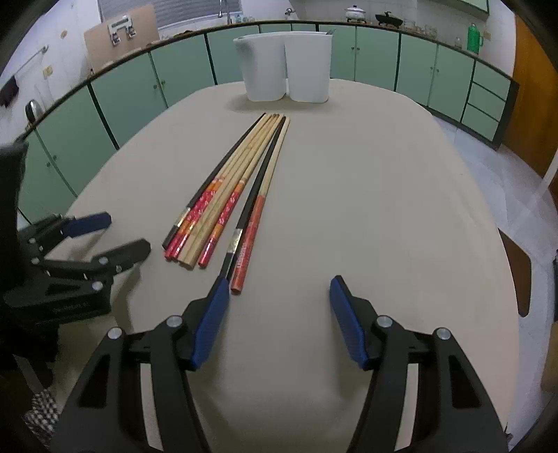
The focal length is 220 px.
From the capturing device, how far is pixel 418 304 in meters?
0.110

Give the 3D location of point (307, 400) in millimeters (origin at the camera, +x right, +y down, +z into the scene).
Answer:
(14, 92, 86)

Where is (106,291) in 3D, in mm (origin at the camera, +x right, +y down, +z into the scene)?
(-102, 38, 91)

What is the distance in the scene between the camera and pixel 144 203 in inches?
7.54

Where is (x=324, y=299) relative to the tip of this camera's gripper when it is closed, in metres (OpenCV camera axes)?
(0.025, 0.006, -0.008)

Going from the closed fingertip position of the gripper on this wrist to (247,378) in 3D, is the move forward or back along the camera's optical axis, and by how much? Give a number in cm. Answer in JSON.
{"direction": "back", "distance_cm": 3.3}

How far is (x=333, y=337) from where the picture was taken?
106 millimetres

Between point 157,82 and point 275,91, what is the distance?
4.253 feet

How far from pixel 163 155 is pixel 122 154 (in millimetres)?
127

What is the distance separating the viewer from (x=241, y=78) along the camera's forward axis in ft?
4.670

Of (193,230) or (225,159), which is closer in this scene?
(193,230)

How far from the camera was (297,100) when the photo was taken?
0.309m

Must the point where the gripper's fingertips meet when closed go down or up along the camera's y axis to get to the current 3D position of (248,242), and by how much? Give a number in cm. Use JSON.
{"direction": "up", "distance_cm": 2.7}

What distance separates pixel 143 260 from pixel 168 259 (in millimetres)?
26

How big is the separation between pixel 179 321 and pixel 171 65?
1610 mm

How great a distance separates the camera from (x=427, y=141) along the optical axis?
8.68 inches

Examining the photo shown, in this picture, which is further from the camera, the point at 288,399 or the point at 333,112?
the point at 333,112

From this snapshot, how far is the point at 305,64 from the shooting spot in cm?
24.8

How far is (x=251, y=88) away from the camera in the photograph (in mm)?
305

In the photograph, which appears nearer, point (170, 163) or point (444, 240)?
point (444, 240)

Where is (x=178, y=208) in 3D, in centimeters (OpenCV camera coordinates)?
(-9.3, -1.8, 18.0)

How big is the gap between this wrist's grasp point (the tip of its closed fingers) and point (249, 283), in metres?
0.021

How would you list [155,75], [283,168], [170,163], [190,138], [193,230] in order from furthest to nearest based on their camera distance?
[155,75]
[190,138]
[170,163]
[283,168]
[193,230]

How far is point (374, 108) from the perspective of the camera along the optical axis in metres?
0.283

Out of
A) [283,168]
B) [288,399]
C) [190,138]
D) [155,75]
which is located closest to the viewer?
[288,399]

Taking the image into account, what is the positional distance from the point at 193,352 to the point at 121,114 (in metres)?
1.533

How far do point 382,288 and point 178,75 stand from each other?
164.0 centimetres
